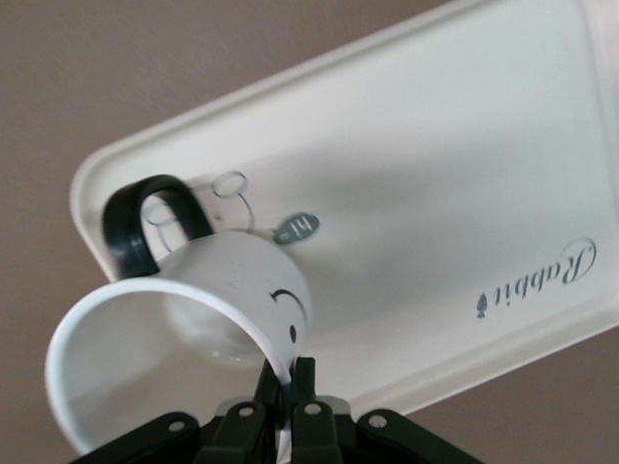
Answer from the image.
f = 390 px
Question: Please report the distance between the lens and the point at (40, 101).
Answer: around 199 millimeters

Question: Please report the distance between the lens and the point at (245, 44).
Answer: around 202 millimeters

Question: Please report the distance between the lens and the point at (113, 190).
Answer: around 212 millimeters

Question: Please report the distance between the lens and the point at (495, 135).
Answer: around 225 millimeters

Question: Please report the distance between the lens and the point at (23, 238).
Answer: around 215 millimeters

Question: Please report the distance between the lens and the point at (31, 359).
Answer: around 233 millimeters

